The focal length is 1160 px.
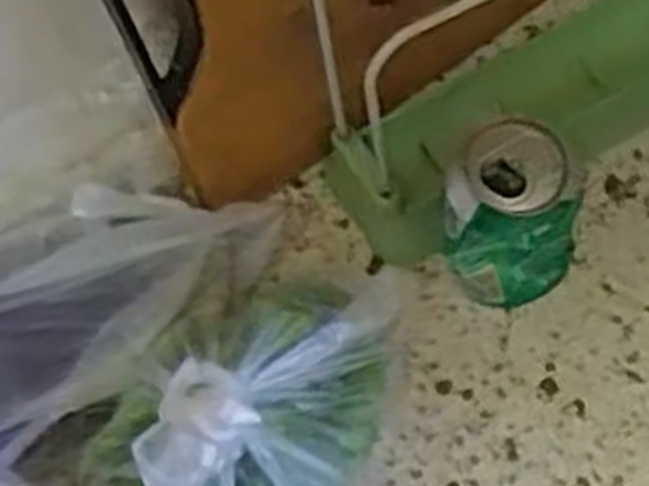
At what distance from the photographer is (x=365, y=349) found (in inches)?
22.40

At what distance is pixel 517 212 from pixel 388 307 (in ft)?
0.27

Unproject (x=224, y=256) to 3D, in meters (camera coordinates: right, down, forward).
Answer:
(-0.050, 0.007, 0.627)

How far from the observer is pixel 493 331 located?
2.051 ft

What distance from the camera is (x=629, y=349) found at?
606 mm

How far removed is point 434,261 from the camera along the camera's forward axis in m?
0.65

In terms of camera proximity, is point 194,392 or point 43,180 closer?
point 194,392

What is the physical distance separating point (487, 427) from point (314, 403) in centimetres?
10.1

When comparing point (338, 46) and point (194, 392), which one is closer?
point (194, 392)

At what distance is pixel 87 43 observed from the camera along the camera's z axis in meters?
0.60

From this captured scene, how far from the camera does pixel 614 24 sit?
0.69m

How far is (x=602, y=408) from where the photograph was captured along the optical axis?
59.3cm

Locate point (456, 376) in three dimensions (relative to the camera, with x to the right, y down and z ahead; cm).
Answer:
(7.1, 7.1, 61.5)

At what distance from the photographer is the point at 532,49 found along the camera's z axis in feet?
2.28

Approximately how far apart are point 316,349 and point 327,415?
3.2 cm

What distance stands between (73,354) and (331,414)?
0.14 metres

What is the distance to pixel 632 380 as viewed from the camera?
0.60 meters

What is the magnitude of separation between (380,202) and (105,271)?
0.14 meters

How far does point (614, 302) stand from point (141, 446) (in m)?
0.26

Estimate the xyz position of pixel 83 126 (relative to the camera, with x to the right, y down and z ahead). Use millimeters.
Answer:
(-125, -63, 643)
